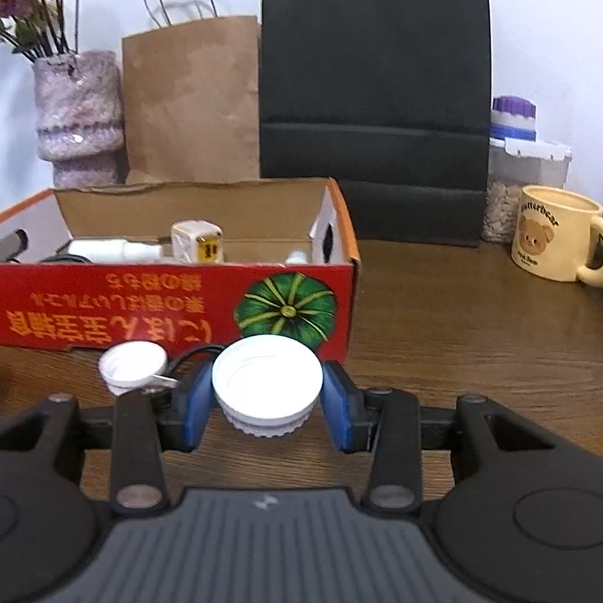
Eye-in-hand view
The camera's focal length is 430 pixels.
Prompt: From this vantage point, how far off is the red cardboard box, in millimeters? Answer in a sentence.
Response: From where the picture was taken, the red cardboard box is about 253mm away.

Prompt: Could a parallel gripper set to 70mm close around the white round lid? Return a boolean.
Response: True

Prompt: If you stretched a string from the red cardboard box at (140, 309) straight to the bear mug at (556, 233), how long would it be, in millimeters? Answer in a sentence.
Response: The estimated distance from the bear mug to the red cardboard box is 370mm.

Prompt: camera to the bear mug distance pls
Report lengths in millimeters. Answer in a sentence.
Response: The distance from the camera to the bear mug is 345mm.

